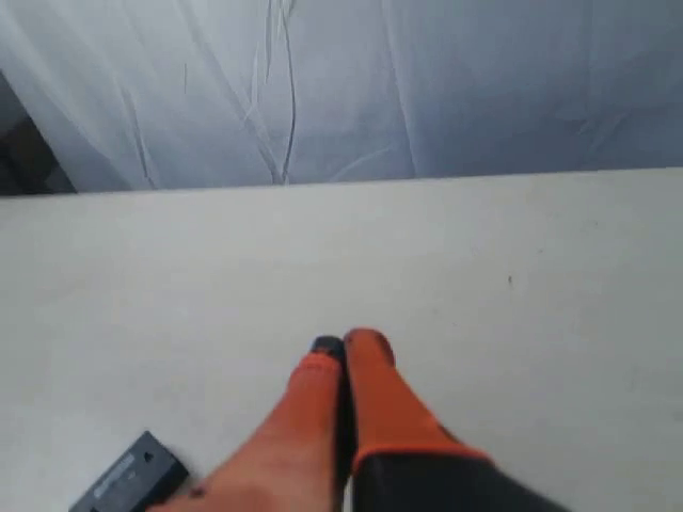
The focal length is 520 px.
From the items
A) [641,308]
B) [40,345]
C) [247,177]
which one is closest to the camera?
[641,308]

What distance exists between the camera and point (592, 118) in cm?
70.1

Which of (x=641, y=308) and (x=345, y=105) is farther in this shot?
(x=345, y=105)

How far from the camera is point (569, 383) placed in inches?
17.16

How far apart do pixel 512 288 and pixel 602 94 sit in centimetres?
32.2

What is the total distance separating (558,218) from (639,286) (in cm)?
12.1

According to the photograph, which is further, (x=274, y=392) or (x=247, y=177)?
(x=247, y=177)

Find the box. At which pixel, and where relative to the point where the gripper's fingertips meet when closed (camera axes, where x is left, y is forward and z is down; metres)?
(125, 486), offset (0.179, 0.319, 0.175)

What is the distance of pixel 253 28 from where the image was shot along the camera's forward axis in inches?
31.00

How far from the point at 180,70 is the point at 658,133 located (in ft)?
2.355

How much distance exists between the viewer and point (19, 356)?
0.635 m

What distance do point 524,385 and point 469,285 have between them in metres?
0.126

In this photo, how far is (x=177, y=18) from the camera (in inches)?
32.29

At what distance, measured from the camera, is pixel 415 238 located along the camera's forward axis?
0.619 m

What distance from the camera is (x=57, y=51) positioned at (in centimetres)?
93.7

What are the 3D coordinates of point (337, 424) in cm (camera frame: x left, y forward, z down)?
(0.0, 8.8, 3.2)

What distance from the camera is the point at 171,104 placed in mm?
931

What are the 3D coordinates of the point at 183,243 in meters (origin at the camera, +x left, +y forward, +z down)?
(0.219, 0.732, 0.013)
